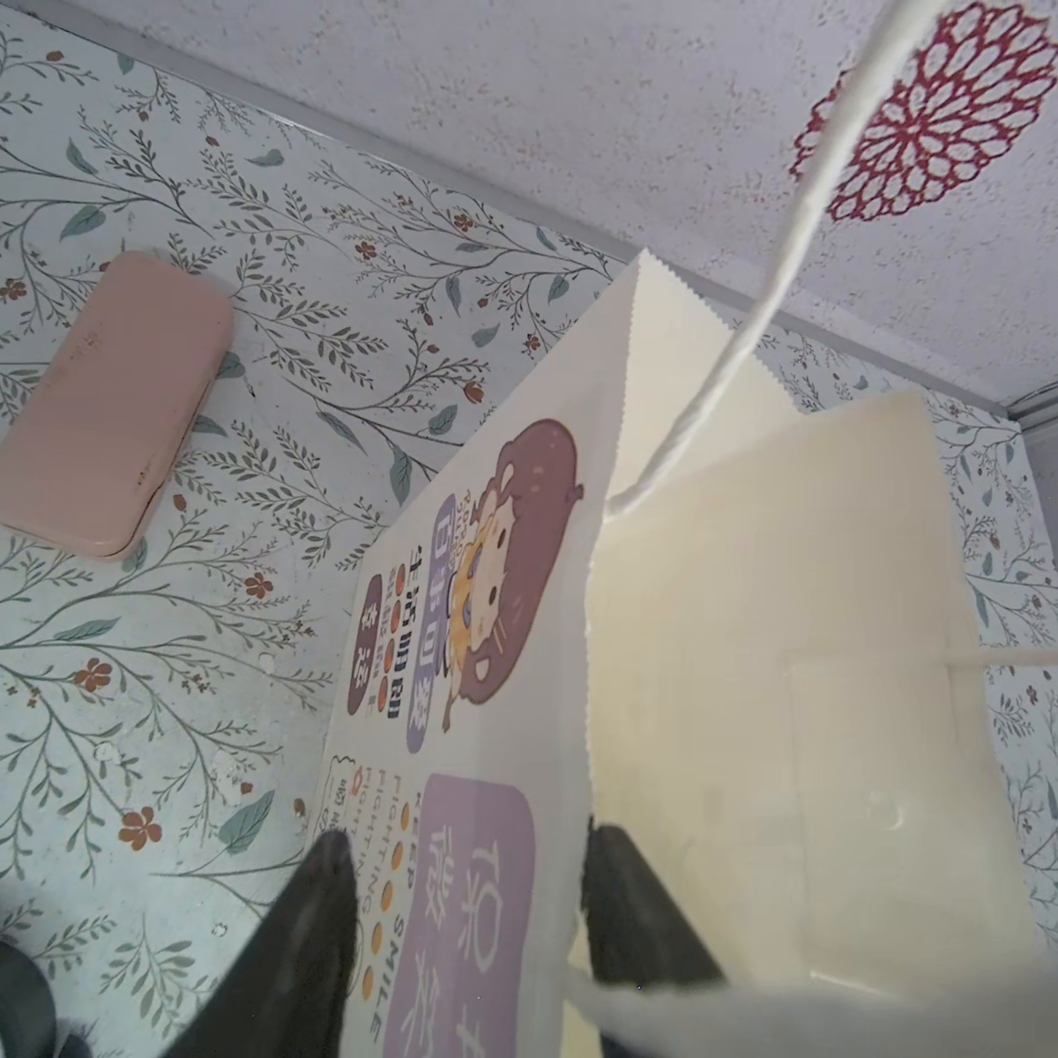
(1) If you covered the half of the photo that does show the small pink case near column 78, row 472, which half would stay visible, right or left?
1: left
2: right
Solution: 2: right
(2) If the small pink case near column 78, row 472 must end up exactly halfway across the photo, which way does it travel, left or right?
1: left
2: right
Solution: 2: right
